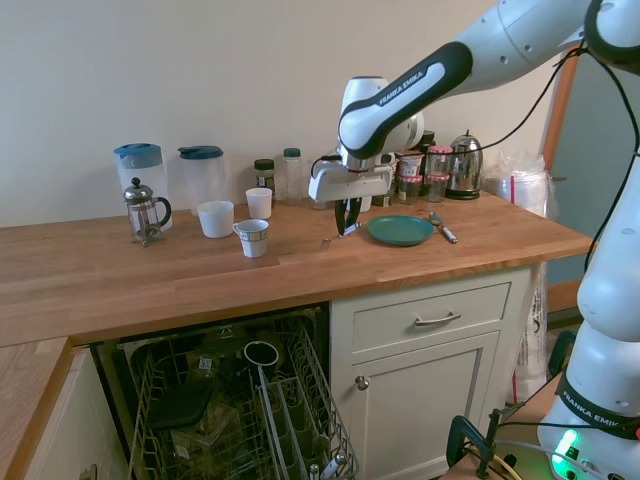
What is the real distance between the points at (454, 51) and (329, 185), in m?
0.37
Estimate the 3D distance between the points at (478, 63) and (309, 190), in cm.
41.7
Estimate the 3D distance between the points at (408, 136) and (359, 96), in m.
0.13
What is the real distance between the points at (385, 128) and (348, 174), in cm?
21.2
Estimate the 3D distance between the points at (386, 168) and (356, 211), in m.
0.12
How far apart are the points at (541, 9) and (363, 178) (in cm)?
45.7
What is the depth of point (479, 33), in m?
0.56
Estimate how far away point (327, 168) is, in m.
0.84
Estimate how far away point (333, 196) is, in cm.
87.5
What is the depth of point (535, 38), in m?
0.52
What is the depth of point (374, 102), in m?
0.66
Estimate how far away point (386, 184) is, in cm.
92.6
